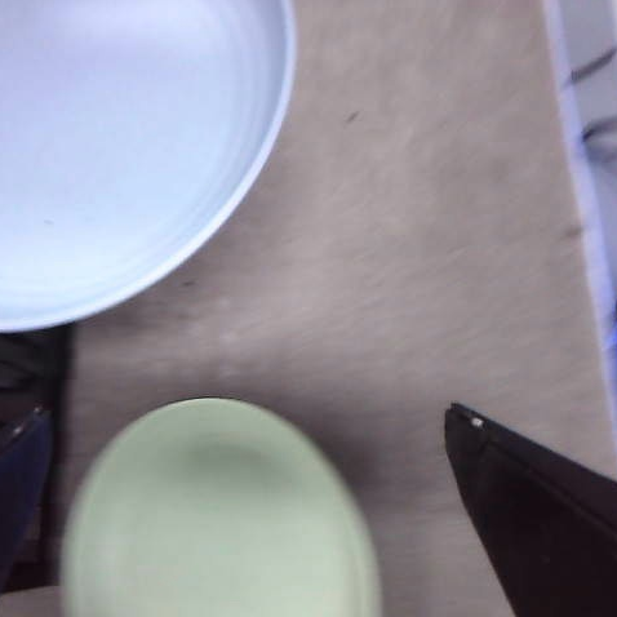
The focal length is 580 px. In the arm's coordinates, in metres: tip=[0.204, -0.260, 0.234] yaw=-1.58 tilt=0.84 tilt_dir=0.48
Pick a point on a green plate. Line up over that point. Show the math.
Green plate: pixel (221, 515)
Spot straight below the gripper: (444, 488)
Error right in the image ≈ -0.136 m
Error up in the image ≈ -0.012 m
Image right, in the arm's axes = (cos(yaw), sin(yaw)) = (cos(-1.58), sin(-1.58)) = (-0.009, -1.000)
Image up, in the arm's axes = (-sin(yaw), cos(yaw)) = (1.000, -0.009)
Move = error right × image right + error up × image up = -0.136 × (-0.009, -1.000) + (-0.012) × (1.000, -0.009) = (-0.011, 0.136) m
Goal = tip + move = (0.204, -0.260) + (-0.011, 0.136) = (0.193, -0.124) m
Distance to move = √((-0.011)² + 0.136²) = 0.136 m
Lined up before the move (within 0.02 m)? 0.136 ≥ 0.02, so no
